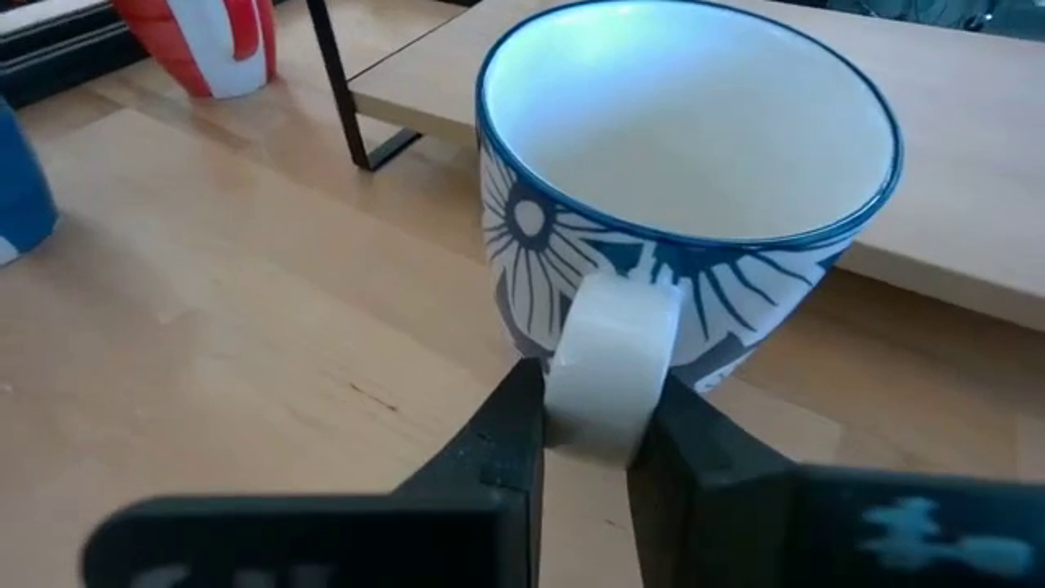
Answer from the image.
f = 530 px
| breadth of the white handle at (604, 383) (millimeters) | 17 |
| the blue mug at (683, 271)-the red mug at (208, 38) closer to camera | blue mug |
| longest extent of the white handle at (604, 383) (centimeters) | 3.0 |
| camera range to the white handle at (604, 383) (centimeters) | 8.2 |
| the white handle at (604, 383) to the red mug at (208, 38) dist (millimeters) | 329 |
